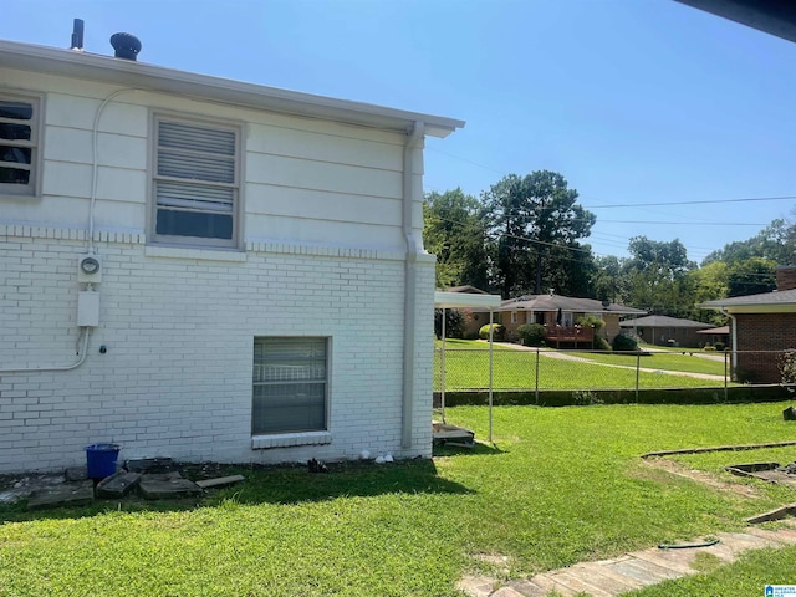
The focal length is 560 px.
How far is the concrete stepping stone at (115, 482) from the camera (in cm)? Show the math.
Opposite edges: (97, 497), (140, 474)
Actual size ≈ 41.3 cm
Apparent size = √((140 - 97)² + (497 - 474)²) = 49 px
Distance from the camera = focal length × actual size / apparent size = 560 × 41.3 / 49 = 472.0 cm
